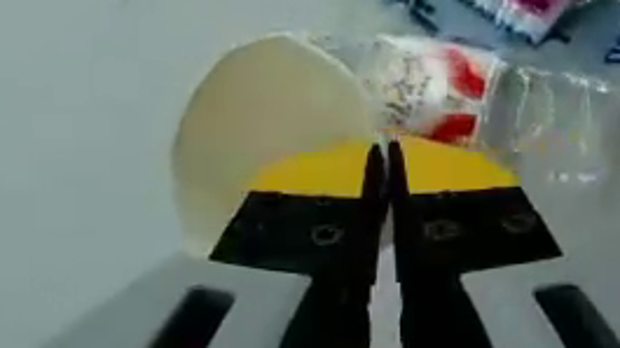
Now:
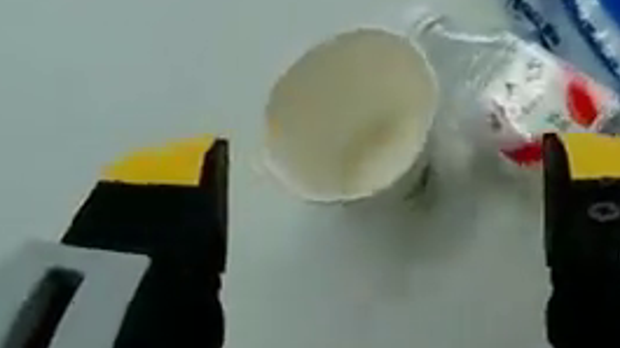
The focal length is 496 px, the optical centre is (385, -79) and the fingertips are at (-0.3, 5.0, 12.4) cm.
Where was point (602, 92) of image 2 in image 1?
[483, 56]
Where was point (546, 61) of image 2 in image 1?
[421, 50]
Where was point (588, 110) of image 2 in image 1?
[475, 82]
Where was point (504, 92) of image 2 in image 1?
[392, 93]
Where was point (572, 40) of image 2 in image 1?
[445, 5]
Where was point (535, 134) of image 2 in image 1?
[435, 119]
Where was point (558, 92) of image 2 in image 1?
[441, 75]
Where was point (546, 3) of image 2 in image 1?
out of view
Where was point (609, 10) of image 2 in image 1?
out of view
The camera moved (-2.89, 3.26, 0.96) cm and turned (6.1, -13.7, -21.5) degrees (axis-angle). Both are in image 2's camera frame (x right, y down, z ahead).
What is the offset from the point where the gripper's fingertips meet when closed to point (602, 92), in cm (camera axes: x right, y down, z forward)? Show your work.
Same point in image 1: (483, 56)
Lens distortion: too large to triangulate
Depth by eye ≈ 18.2 cm
Right of the camera ≈ 9.0 cm
Down from the camera ≈ 7.1 cm
Offset = (right, down, depth) − fingertips = (9.0, 7.1, 18.2) − (-0.3, 5.0, 12.4) = (9.3, 2.1, 5.8) cm
Is that point where the fingertips would close? no
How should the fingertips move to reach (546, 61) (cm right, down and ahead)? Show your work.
Same point in image 1: (421, 50)
Lens distortion: too large to triangulate
Depth by eye ≈ 19.8 cm
Right of the camera ≈ 6.9 cm
Down from the camera ≈ 6.0 cm
Offset = (right, down, depth) − fingertips = (6.9, 6.0, 19.8) − (-0.3, 5.0, 12.4) = (7.2, 1.0, 7.4) cm
Is that point where the fingertips would close? no
